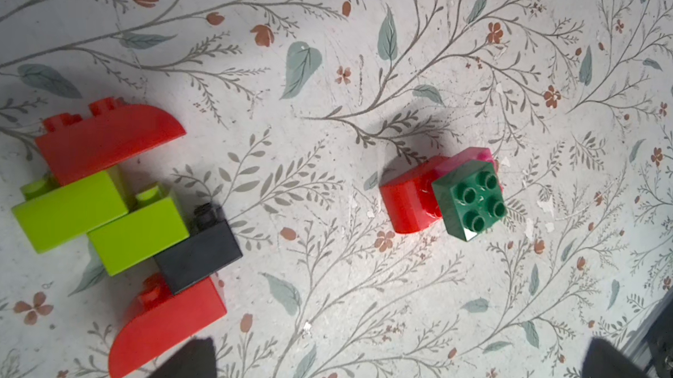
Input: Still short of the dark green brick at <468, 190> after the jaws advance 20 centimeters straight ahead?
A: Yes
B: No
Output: B
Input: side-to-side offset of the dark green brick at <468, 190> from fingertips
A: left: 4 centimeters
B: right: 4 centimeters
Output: B
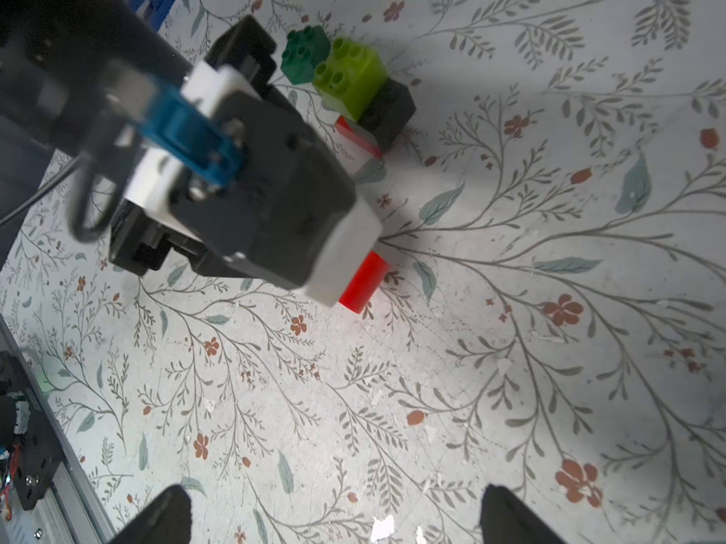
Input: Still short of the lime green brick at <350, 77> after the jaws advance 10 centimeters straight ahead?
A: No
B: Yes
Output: B
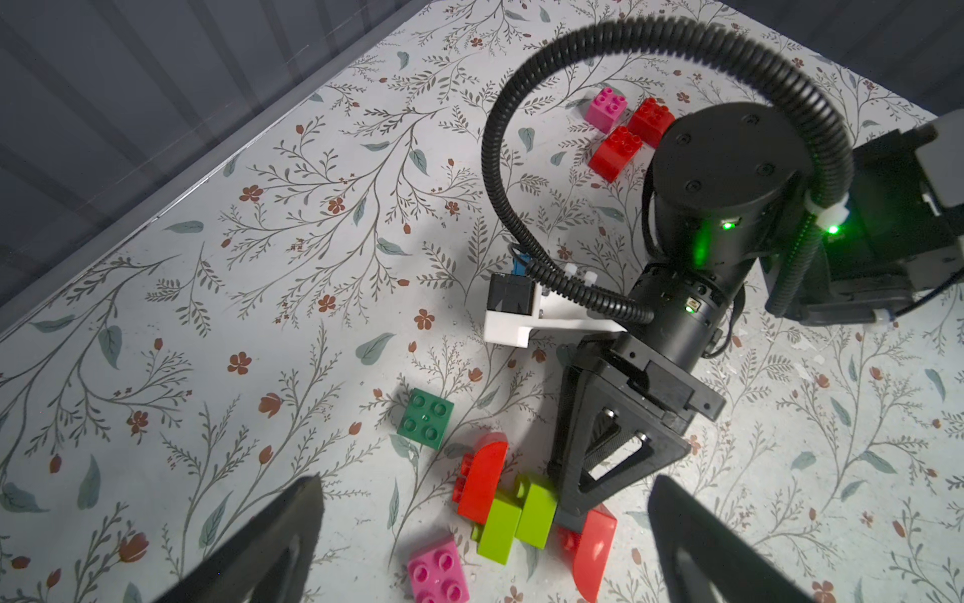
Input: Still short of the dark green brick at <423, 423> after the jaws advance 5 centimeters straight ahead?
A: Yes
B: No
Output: A
